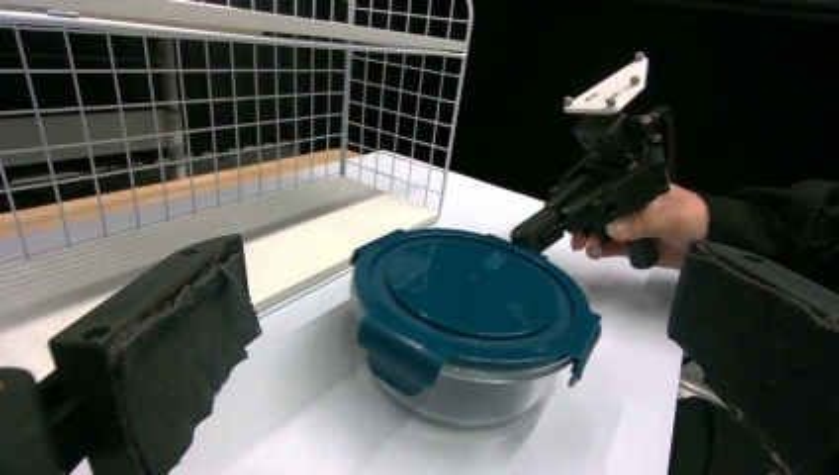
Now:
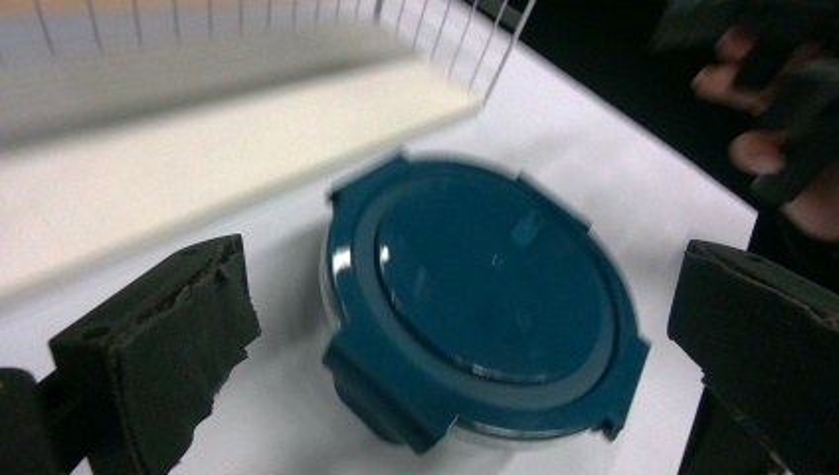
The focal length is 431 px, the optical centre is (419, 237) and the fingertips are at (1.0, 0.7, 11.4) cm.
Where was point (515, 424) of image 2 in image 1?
[502, 357]
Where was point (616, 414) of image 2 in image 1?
[579, 352]
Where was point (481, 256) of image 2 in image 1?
[465, 276]
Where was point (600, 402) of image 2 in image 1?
[565, 343]
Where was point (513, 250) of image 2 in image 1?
[487, 272]
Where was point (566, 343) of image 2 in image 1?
[533, 315]
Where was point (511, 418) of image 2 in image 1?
[499, 354]
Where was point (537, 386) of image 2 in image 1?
[516, 339]
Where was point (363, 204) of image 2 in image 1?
[375, 257]
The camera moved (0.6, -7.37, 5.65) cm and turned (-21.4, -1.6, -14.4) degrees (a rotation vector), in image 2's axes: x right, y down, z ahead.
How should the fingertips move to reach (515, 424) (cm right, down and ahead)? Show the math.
Match in image 1: (502, 357)
Lens distortion: small
With the camera's turn undone = (502, 357) rotated by (21.4, 1.6, 14.4) degrees = (499, 212)
Disparity in y = 212 - 424 = -212 px
Pixels from centre = 212 - 237 = -25 px
Depth = (focal length * move down - pixels from centre * move ahead) / disparity = (431 * (-7.37) - (-25) * 5.65) / (-212) = (-3176.47 - (-141.25)) / (-212) = -3035.22 / (-212) = 14.3 cm
Right of the camera = (x - centre x) * depth / focal length = (515 - 419) * 14.3 / 431 = 3.2 cm
Down from the camera = (y - centre y) * depth / focal length = (424 - 237) * 14.3 / 431 = 6.2 cm
Offset = (right, down, depth) - fingertips = (3.2, 6.2, 14.3) - (1.0, 0.7, 11.4) = (2.2, 5.5, 2.9) cm
Is that point where the fingertips would close? no
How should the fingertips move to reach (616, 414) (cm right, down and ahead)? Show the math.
Match in image 1: (579, 352)
Lens distortion: small
With the camera's turn undone = (579, 352) rotated by (21.4, 1.6, 14.4) degrees = (573, 227)
Disparity in y = 227 - 414 = -187 px
Pixels from centre = 227 - 237 = -10 px
Depth = (focal length * move down - pixels from centre * move ahead) / disparity = (431 * (-7.37) - (-10) * 5.65) / (-187) = (-3176.47 - (-56.5)) / (-187) = -3119.97 / (-187) = 16.7 cm
Right of the camera = (x - centre x) * depth / focal length = (616 - 419) * 16.7 / 431 = 7.6 cm
Down from the camera = (y - centre y) * depth / focal length = (414 - 237) * 16.7 / 431 = 6.9 cm
Offset = (right, down, depth) - fingertips = (7.6, 6.9, 16.7) - (1.0, 0.7, 11.4) = (6.6, 6.2, 5.3) cm
Is that point where the fingertips would close? no
